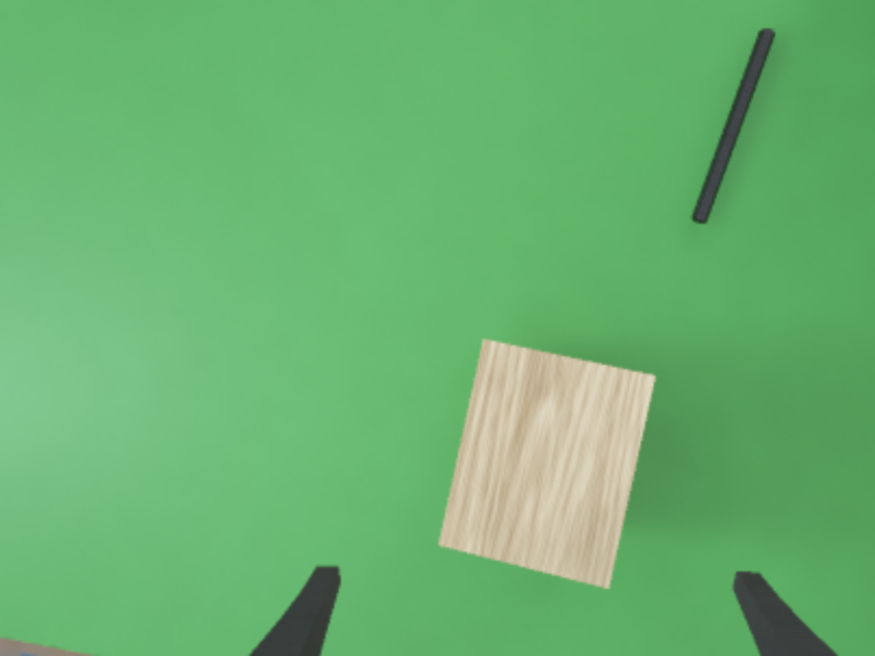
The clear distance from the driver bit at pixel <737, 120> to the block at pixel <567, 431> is 6.7 cm.
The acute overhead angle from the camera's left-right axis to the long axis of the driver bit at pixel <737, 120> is 70°.
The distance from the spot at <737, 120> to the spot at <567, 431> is 14.8 cm.
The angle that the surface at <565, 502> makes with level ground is 0°.
